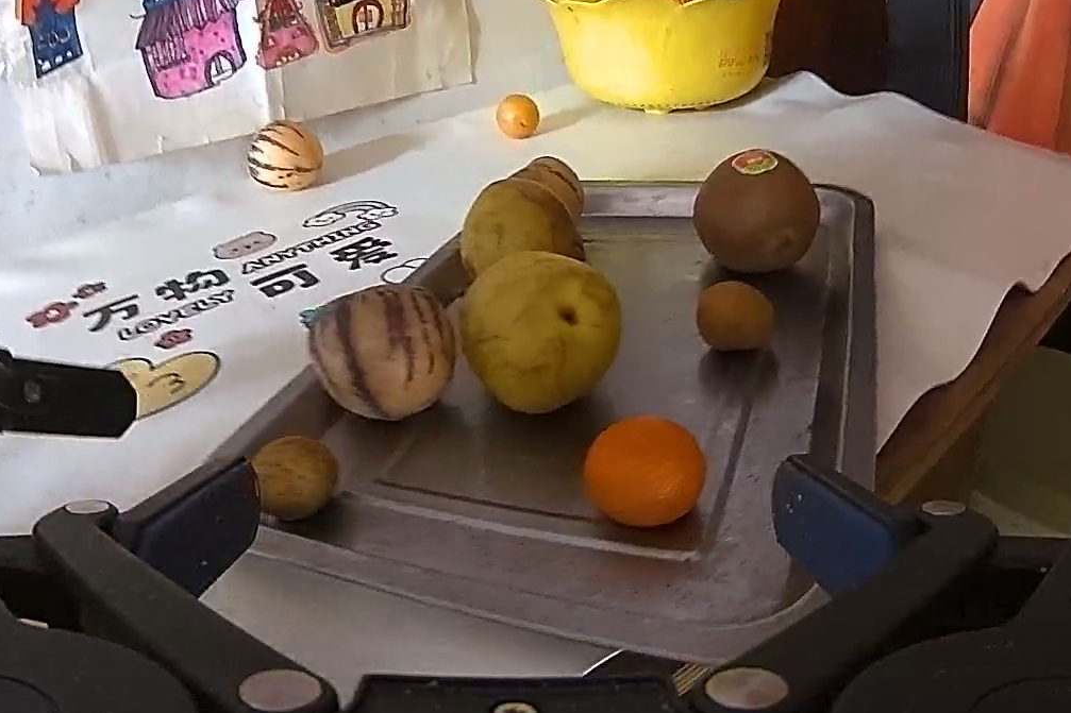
Width across the striped fruit located at column 382, row 351, please. Measure in centimeters.
5.1 centimeters
How far does the small orange located at column 517, row 115 lie from the point of view of this shot (centimeters)?
58.8 centimeters
How far is the striped fruit located at column 382, row 351 from where the picture was taken (centimeters)?
26.2 centimeters
What depth would a depth sensor at the camera report for the tray located at column 851, row 304 (centimeters)?
28.2 centimeters
which one is more distant the striped melon located at column 284, row 157 or the yellow pear located at column 540, row 330
The striped melon
